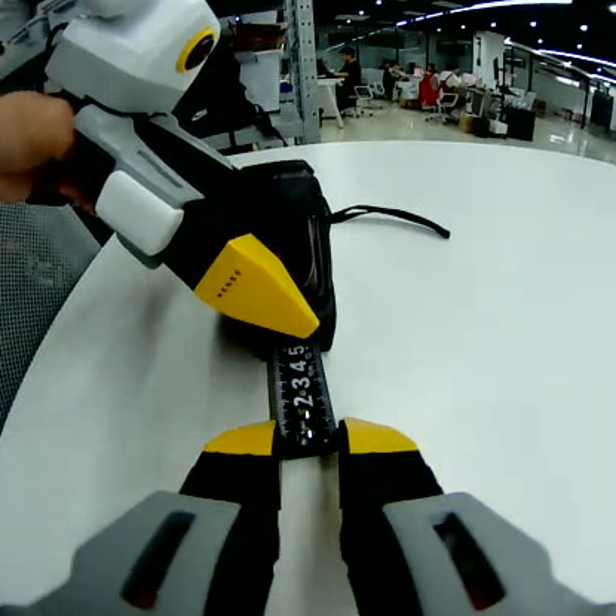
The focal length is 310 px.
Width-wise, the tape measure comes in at 2.4 centimeters.
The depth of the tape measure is 12.2 centimeters.
